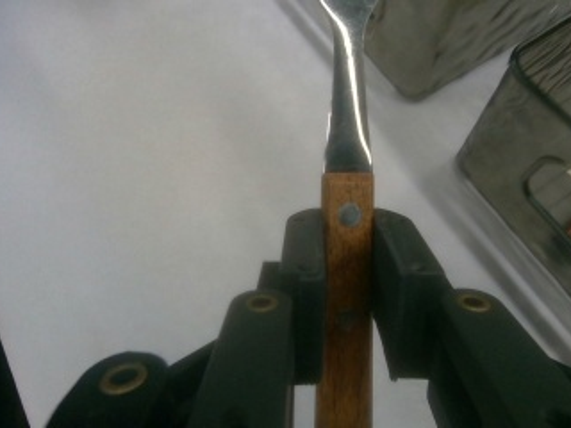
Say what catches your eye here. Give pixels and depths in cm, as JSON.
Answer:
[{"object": "brown handle", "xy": [345, 295], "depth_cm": 8.8}]

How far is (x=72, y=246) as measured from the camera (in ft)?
0.697

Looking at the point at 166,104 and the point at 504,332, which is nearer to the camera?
the point at 504,332

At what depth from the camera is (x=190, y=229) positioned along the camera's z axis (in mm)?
207

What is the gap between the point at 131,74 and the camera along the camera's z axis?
24.5cm

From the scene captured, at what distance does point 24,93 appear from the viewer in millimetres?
250

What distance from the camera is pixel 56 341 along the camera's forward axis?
0.197 metres

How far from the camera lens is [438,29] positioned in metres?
0.164

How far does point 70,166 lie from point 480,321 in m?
0.232

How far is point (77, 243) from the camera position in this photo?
213 millimetres

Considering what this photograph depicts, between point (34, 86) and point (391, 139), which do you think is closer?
point (391, 139)

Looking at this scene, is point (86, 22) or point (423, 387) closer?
point (423, 387)

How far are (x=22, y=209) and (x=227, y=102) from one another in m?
0.129

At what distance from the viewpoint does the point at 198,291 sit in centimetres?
19.6

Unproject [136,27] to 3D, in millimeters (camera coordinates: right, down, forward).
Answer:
(-96, -121, 257)

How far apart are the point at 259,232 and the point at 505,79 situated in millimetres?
129

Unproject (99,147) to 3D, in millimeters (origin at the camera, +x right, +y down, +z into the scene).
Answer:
(-107, -39, 231)

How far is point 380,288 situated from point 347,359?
2.0 cm
